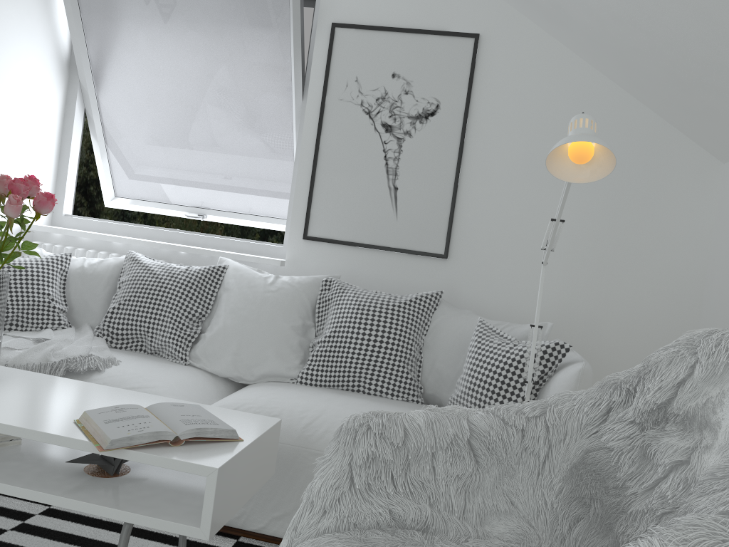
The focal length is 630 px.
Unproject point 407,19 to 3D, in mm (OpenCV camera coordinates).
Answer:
(208, -1224, 3046)

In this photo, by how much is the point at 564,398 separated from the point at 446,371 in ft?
3.64

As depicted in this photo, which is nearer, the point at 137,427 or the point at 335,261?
the point at 137,427

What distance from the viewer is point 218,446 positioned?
4.90ft

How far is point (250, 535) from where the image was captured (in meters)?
2.10

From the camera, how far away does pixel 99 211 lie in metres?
8.13

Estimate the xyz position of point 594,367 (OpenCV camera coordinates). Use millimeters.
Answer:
(1061, 431, 2910)

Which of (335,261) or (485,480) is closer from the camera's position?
(485,480)

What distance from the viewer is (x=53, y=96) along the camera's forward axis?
3.41m

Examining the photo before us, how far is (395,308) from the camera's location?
2.57 meters

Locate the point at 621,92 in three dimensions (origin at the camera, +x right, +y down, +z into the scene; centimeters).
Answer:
(117, -83, 288)

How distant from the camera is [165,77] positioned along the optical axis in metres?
3.42

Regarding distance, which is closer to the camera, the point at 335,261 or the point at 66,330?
the point at 66,330

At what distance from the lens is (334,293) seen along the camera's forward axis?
271 cm

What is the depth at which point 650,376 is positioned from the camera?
1.28m

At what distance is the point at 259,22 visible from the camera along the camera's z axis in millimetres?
3157

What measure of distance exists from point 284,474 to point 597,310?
166 centimetres

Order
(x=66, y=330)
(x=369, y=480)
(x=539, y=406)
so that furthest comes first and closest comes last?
1. (x=66, y=330)
2. (x=539, y=406)
3. (x=369, y=480)

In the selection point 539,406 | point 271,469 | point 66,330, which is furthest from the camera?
point 66,330

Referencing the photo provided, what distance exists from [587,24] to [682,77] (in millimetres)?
438

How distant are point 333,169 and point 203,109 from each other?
90 centimetres

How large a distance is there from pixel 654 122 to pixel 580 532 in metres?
2.20

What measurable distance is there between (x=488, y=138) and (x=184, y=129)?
5.59 feet
